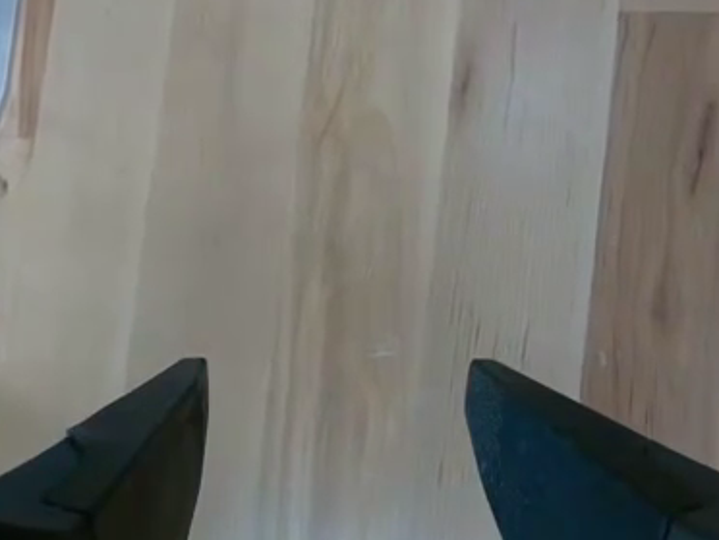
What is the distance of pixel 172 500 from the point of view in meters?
0.080

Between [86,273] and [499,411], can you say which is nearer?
[499,411]

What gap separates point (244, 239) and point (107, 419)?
0.110m

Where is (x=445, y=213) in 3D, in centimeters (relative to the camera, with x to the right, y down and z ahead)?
(2.3, -1.5, 17.8)

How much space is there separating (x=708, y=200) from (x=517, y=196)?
0.156 feet

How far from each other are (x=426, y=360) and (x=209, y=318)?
0.064m

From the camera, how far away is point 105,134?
18.8 cm

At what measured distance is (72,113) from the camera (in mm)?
191

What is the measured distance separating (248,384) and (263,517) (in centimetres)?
3.8

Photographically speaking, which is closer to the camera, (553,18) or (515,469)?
(515,469)

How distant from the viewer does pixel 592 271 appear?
0.568 feet

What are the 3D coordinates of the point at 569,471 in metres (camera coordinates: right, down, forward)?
(0.026, 0.025, 0.080)

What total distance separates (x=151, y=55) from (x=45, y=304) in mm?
85

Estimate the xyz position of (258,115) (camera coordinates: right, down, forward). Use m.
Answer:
(-0.030, -0.046, 0.184)

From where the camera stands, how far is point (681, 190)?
0.567ft

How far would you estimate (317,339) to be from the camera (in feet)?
0.585

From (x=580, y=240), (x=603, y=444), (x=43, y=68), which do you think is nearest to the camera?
(x=603, y=444)

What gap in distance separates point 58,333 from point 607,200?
164 millimetres

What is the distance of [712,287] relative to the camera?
171mm

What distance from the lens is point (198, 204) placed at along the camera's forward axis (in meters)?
0.184

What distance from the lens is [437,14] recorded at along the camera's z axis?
7.17 inches

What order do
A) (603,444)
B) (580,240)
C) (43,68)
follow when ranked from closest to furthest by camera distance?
(603,444), (580,240), (43,68)

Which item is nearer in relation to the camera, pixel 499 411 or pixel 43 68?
pixel 499 411
